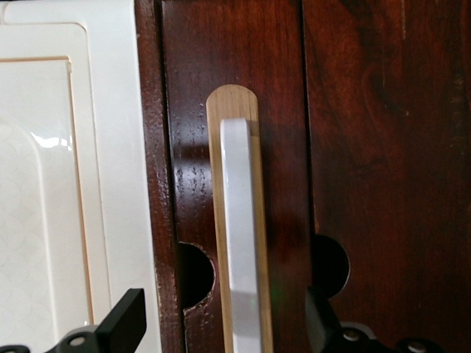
What's the depth to the white loop handle at (242, 247)?
[a] 15.7 centimetres
[b] 8.5 centimetres
[c] 2.4 centimetres
[d] 4.5 centimetres
a

In the wrist view, how should the gripper be shifted to sit in line with the white loop handle at (242, 247)?
right: 1.0 centimetres / up: 1.9 centimetres

Which way should you move, and how far in each direction, so you point directly at the pale wood strip at (260, 223)?
[a] right: 2.0 centimetres / down: 2.6 centimetres
[b] right: 2.0 centimetres / up: 2.6 centimetres
[c] left: 2.0 centimetres / up: 2.6 centimetres
[d] left: 2.0 centimetres / down: 2.6 centimetres
b

How far forward along the gripper's pointing direction does the pale wood strip at (260, 223) sit relative to the gripper's fingertips?
1.4 centimetres

